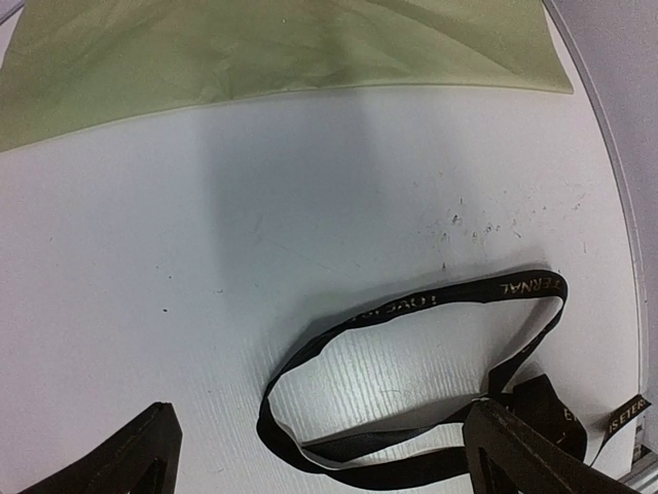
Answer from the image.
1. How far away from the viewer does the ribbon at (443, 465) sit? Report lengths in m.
0.23 metres
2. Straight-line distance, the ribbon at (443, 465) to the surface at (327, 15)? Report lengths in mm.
347 millimetres
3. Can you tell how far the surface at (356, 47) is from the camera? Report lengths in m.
0.22 metres
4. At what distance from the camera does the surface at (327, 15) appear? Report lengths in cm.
22 centimetres
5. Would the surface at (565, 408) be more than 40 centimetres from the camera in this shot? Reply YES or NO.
NO
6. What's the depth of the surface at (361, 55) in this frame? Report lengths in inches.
9 inches
